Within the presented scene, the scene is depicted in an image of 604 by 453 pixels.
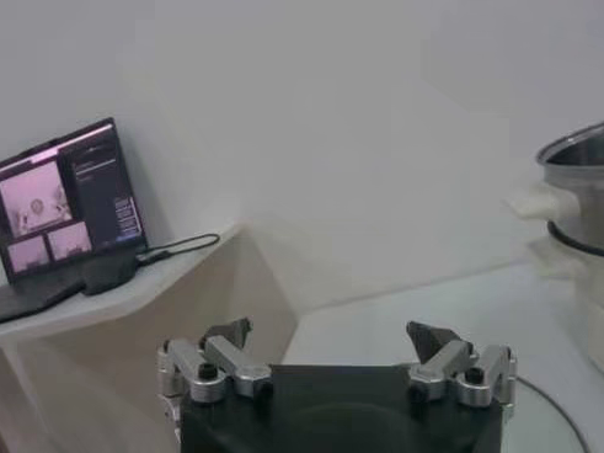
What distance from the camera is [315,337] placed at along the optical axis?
26.24 inches

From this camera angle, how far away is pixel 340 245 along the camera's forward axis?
29.05 inches

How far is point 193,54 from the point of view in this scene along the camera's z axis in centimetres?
72.0

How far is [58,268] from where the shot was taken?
0.828 m

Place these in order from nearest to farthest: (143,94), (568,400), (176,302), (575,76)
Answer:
(568,400) < (575,76) < (143,94) < (176,302)

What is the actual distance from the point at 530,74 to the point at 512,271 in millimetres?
313

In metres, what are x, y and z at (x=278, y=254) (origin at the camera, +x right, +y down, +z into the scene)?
(-0.043, 0.052, 0.767)

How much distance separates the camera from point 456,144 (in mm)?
660

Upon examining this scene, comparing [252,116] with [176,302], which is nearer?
[252,116]

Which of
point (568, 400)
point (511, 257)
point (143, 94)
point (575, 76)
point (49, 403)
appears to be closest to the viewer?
point (568, 400)

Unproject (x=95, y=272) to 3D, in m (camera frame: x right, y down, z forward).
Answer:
(-0.282, 0.063, 0.559)

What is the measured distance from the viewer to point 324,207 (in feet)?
2.393

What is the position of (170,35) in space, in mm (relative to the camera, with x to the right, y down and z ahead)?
(-233, -338, 722)

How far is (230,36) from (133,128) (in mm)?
254

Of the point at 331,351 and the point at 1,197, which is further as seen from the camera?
the point at 1,197

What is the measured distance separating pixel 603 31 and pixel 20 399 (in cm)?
124.0

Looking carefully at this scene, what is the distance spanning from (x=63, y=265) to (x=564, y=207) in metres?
0.865

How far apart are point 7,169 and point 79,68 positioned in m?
0.264

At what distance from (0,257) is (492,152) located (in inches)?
39.22

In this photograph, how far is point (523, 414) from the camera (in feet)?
1.259

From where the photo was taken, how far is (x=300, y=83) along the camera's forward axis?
69.1 centimetres

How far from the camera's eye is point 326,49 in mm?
671

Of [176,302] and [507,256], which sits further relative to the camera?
[176,302]
